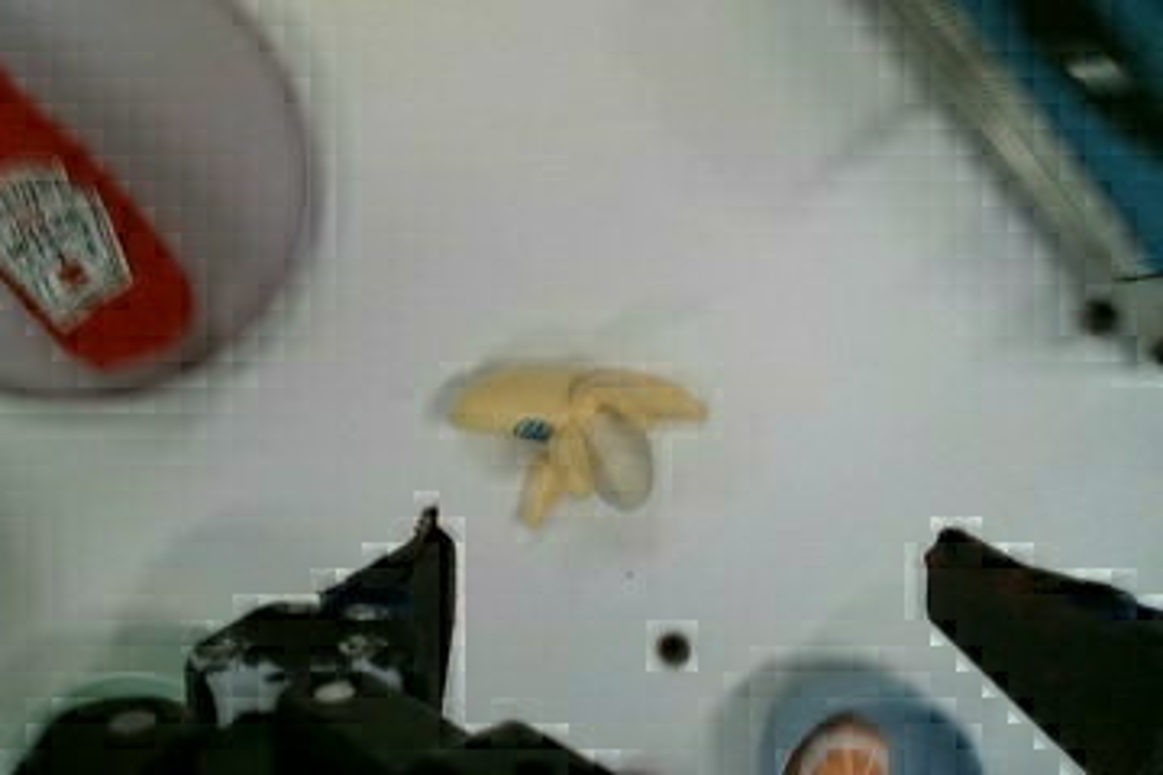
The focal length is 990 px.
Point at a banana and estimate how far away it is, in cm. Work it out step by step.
Pixel: (576, 424)
Opposite edges: (576, 363), (576, 495)
Size in the image = 495 - 363 = 132 px
Actual size: about 6.7 cm
Distance from the camera = focal length * actual size / size in the image = 990 * 6.7 / 132 = 50.2 cm
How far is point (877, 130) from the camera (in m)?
0.512
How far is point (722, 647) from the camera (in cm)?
50.3
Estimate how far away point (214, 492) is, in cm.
49.8
